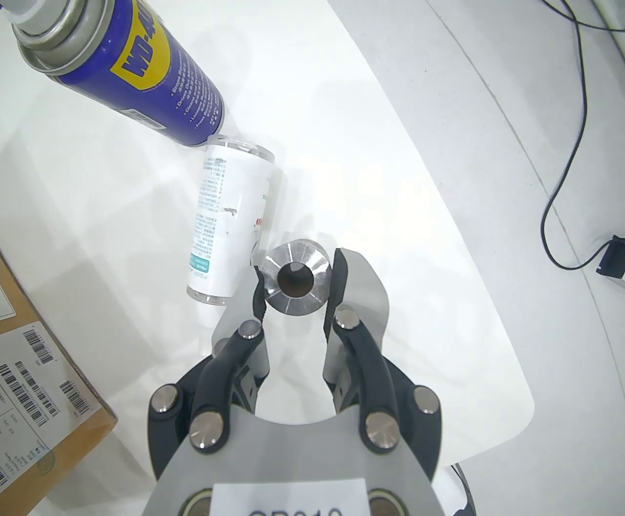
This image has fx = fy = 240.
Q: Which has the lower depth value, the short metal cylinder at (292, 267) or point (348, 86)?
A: the short metal cylinder at (292, 267)
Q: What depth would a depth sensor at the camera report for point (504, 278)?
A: 27 inches
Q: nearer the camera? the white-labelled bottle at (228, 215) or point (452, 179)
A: the white-labelled bottle at (228, 215)
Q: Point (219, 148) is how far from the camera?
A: 5 inches
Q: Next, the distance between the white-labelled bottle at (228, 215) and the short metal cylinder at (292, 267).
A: 2 inches
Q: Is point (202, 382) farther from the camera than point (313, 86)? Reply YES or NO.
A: NO
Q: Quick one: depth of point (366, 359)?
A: 3 inches
